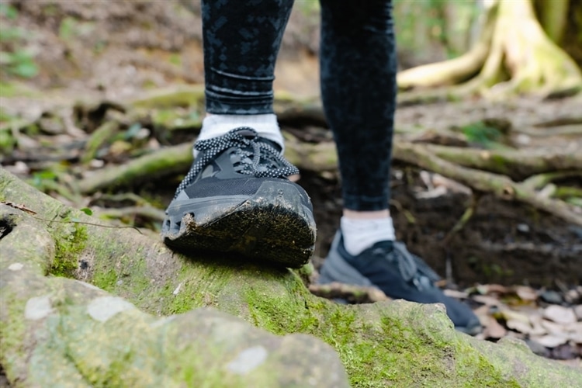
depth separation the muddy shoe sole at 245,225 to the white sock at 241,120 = 0.118 m.
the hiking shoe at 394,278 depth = 0.930 m.
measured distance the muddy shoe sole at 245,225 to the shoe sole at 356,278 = 0.351 m.
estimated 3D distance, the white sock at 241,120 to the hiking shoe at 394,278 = 0.296 m.
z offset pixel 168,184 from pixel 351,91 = 0.361 m.
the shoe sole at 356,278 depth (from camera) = 0.960 m.
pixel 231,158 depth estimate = 0.724 m.
